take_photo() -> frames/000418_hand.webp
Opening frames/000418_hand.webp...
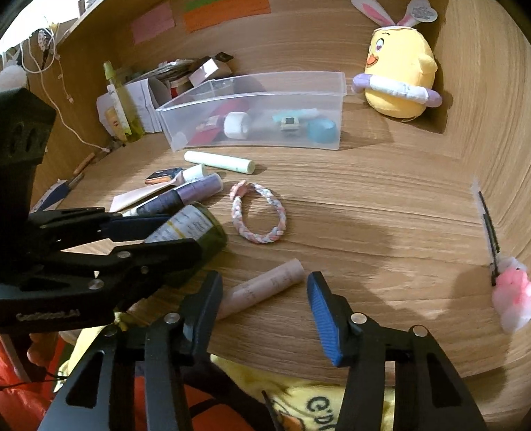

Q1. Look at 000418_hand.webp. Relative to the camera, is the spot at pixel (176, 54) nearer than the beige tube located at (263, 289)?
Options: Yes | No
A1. No

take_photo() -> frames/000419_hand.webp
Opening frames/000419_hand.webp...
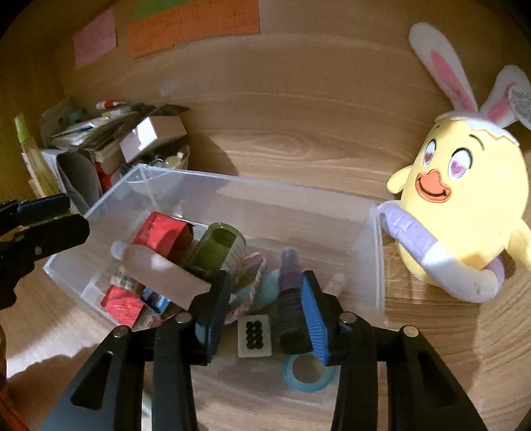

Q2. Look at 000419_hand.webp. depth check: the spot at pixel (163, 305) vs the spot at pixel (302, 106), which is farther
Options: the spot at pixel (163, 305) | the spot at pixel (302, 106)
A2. the spot at pixel (302, 106)

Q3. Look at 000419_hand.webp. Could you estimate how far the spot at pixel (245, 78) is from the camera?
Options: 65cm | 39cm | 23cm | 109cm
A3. 23cm

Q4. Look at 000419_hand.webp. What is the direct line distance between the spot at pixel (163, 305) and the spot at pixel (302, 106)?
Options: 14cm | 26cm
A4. 26cm

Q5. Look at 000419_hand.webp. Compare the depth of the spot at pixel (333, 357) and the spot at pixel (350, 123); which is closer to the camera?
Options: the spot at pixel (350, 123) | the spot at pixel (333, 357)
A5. the spot at pixel (333, 357)

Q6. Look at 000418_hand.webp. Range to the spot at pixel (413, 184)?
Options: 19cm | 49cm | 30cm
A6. 19cm

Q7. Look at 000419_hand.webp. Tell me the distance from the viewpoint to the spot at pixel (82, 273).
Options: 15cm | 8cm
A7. 15cm

